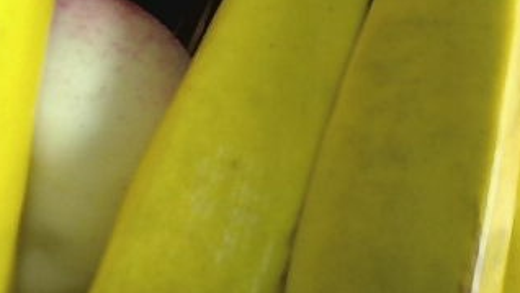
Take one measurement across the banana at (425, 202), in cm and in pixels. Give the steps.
True size ≈ 3.9 cm
Opposite edges: (310, 186), (513, 215)
Size in pixels = √((513 - 310)² + (215 - 186)²) = 205 px
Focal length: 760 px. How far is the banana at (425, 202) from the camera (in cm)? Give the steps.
Distance from the camera = focal length × true size / size in pixels = 760 × 3.9 / 205 = 14.5 cm
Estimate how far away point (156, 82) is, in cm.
17.2
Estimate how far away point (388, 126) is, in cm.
14.3
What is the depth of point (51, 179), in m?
0.157
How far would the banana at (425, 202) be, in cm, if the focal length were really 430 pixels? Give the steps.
Distance from the camera = focal length × true size / size in pixels = 430 × 3.9 / 205 = 8.2 cm
